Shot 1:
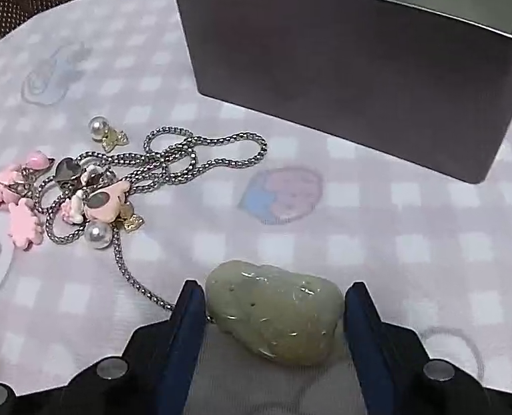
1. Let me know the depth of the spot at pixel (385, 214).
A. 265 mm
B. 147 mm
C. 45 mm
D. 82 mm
B.
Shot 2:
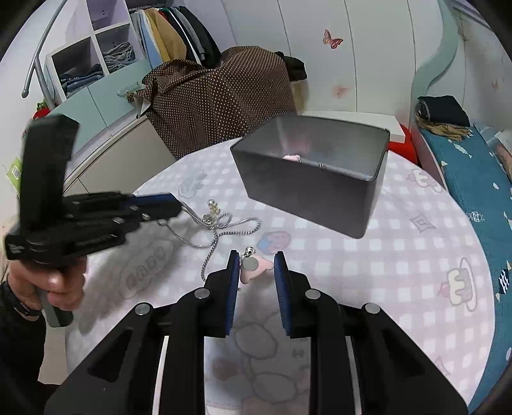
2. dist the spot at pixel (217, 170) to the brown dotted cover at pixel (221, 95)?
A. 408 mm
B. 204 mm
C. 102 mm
A.
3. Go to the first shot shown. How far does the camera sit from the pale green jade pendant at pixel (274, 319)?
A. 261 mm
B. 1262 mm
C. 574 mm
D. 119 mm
D.
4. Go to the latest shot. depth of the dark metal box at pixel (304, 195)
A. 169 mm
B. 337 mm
A.
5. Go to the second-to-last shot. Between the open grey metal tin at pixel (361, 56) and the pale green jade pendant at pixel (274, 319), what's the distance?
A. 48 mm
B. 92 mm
B.
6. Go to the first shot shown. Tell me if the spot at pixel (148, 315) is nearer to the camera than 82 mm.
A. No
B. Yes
A.
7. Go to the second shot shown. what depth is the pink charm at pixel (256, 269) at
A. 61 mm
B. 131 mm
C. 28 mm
B.
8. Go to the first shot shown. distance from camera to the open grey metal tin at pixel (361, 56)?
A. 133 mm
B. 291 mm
A.
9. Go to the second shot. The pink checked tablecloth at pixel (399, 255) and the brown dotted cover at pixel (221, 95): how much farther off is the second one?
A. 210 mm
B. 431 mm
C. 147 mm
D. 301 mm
B.
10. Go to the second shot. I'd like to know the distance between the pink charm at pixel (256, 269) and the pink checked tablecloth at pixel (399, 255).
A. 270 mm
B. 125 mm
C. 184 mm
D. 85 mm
B.
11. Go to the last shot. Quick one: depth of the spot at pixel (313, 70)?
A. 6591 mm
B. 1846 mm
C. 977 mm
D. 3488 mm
C.
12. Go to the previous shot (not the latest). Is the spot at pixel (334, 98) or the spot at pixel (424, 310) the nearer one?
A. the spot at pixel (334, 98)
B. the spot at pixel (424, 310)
B.
